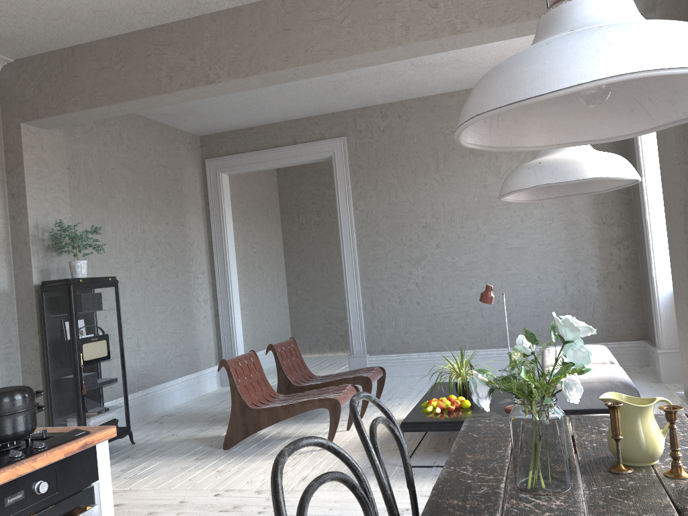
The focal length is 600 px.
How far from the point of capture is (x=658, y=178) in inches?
218

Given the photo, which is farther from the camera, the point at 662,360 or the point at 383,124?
the point at 383,124

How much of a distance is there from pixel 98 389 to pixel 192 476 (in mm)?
1289

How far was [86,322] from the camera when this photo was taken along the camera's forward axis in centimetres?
477

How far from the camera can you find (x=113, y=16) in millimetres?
4297

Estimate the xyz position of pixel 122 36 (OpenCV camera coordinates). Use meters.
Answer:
(-1.91, -1.71, 4.59)

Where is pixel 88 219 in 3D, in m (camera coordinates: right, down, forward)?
(-2.73, -0.37, 5.77)

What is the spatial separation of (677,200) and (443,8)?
1.91m

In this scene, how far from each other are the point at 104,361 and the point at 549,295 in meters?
4.56

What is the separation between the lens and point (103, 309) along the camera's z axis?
4.97 meters

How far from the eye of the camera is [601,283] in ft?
21.3

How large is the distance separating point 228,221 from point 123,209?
169cm

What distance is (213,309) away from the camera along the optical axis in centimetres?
777

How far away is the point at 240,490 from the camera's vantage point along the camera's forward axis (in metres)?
3.72

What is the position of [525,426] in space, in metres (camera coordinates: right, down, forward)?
(0.36, 0.39, 1.37)

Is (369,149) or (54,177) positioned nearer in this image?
(54,177)

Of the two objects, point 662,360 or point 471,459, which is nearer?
point 471,459

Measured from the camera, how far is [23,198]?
15.9 feet

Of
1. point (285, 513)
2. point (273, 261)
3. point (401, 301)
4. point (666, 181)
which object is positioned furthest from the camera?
point (273, 261)

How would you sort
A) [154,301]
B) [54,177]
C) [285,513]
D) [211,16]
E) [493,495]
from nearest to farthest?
[285,513] < [493,495] < [211,16] < [54,177] < [154,301]

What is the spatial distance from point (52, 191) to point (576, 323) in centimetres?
496

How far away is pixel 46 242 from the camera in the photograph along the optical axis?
499 cm

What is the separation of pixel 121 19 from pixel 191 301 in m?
3.75
